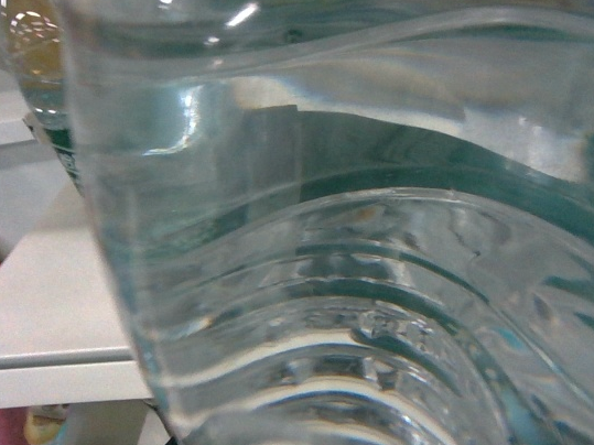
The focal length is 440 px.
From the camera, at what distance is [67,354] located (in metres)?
0.289

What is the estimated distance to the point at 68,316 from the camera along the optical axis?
0.314 m

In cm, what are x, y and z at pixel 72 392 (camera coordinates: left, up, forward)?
(14.7, -11.2, 29.2)

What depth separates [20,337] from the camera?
307 mm

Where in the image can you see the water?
(371, 281)

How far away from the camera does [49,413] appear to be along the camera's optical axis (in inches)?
19.82

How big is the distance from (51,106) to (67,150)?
1.06 inches

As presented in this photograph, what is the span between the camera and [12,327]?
315mm

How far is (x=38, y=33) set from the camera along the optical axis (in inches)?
9.86

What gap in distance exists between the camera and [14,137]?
0.554m

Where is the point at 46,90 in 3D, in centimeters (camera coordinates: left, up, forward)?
(14.6, 7.7, 26.1)

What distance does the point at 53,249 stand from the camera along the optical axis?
38.5 centimetres

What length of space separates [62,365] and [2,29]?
208mm
